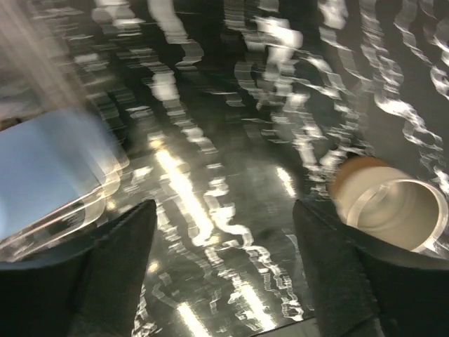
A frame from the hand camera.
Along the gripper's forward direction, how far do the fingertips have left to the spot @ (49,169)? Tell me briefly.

Something like 5.4 centimeters.

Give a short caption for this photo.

Gripper above a shiny, dark veined surface

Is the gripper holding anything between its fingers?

No, the fingers are apart with nothing held between them.

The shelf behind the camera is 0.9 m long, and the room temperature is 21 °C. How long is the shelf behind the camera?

The shelf is 0.9 m long.

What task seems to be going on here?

The gripper seems to be moving over a table, perhaps to pick up or move an item there.

